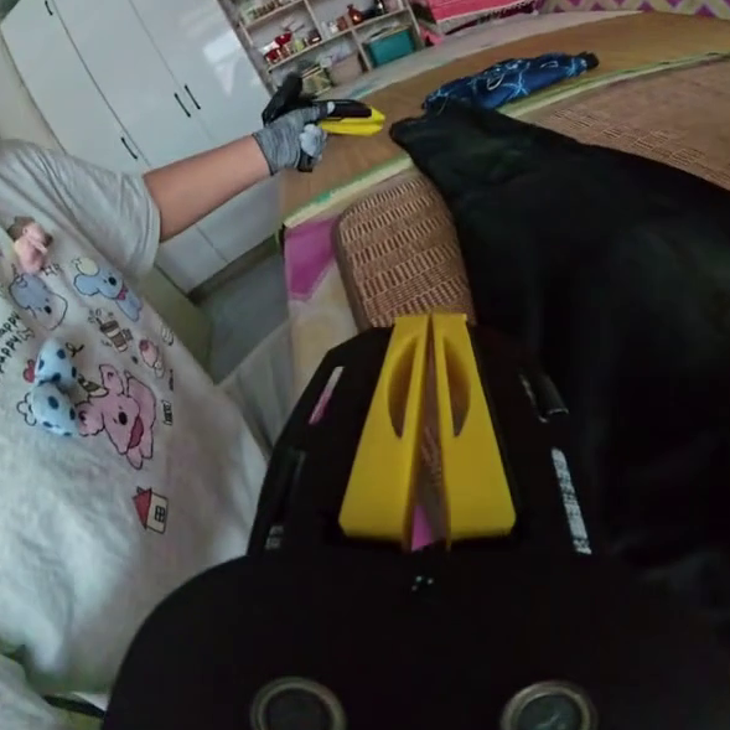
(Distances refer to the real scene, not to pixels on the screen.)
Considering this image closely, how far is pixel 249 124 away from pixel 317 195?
2.035m

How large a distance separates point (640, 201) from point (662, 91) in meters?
0.540

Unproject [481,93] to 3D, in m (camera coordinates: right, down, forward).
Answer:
(0.256, -0.655, 0.661)

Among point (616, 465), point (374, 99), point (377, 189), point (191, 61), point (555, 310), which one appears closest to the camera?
point (616, 465)

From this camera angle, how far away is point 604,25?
925mm

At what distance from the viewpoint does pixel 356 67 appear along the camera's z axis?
232.2cm

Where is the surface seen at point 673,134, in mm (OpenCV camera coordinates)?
(500, -379, 350)

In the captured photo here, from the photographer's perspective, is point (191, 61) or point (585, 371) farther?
point (191, 61)

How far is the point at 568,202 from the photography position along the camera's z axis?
342 mm

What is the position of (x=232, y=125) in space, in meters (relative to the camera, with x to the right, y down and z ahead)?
(-1.028, -1.632, 2.101)

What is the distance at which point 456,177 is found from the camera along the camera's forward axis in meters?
0.494

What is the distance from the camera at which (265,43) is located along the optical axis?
7.012ft

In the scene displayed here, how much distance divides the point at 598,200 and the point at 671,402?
10.58 inches

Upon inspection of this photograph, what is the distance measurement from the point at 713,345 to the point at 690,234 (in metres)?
0.148

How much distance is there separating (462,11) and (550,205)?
2.834m

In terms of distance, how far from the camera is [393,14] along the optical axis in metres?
1.970

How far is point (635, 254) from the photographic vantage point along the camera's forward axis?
256 millimetres

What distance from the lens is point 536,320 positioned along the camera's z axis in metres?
0.289

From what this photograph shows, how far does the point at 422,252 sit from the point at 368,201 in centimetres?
23.2

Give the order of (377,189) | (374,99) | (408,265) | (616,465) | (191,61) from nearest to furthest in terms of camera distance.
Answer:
(616,465)
(408,265)
(377,189)
(374,99)
(191,61)

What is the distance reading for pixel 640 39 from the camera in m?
0.668

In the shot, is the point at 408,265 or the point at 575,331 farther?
the point at 408,265

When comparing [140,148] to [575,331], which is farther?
[140,148]
